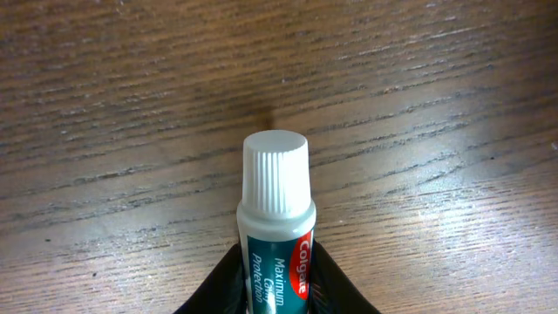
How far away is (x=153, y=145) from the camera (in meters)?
0.081

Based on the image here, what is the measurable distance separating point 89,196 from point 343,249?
0.085m

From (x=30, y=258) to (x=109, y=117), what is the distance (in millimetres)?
60

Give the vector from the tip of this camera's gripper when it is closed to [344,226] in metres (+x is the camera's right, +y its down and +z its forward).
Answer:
(0.023, -0.010, 0.002)

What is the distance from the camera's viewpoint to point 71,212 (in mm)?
88

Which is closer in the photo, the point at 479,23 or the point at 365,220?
the point at 479,23

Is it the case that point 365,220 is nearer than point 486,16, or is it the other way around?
point 486,16

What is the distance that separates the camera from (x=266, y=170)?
66mm

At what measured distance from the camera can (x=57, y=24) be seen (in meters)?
0.068

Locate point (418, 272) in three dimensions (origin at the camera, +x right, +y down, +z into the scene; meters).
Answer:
(0.053, 0.044, 0.108)

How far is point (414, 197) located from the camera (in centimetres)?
9.4

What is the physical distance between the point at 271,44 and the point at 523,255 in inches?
4.80

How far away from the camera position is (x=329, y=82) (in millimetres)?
77

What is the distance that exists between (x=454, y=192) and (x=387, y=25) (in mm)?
59

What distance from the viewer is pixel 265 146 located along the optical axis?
6.8 cm

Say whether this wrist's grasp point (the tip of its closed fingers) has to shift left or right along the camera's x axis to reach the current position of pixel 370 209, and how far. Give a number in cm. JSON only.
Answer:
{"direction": "right", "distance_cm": 3.2}

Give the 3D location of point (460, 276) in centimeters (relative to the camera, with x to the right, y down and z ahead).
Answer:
(7.1, 4.6, 11.0)

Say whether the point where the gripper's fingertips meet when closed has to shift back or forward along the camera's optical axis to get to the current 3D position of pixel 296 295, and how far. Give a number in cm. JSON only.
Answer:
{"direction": "back", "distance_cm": 1.8}

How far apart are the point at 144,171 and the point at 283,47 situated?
54mm

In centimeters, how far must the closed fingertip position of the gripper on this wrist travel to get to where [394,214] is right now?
4.3

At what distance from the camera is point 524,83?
81 millimetres

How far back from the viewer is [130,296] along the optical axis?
10.4 cm

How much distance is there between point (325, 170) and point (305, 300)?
3.8 centimetres

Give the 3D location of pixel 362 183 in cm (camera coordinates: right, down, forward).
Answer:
(2.6, 0.8, 9.1)

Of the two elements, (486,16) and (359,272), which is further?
(359,272)
